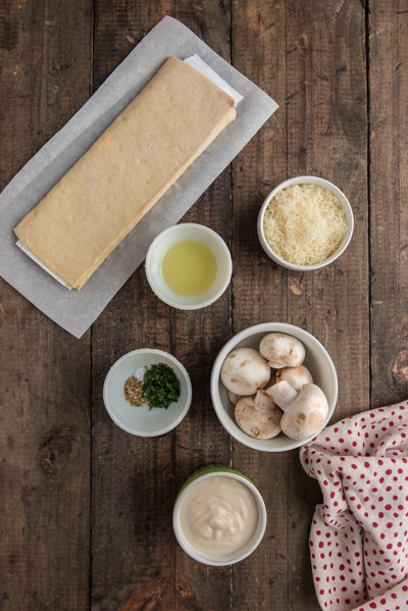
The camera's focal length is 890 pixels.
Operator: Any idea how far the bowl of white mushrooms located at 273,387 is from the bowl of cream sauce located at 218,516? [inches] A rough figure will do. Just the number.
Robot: 6
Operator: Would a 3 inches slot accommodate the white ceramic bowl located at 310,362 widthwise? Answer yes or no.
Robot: no
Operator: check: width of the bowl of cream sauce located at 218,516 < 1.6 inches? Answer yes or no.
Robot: no
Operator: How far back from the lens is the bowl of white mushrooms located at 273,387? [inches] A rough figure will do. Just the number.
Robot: 34
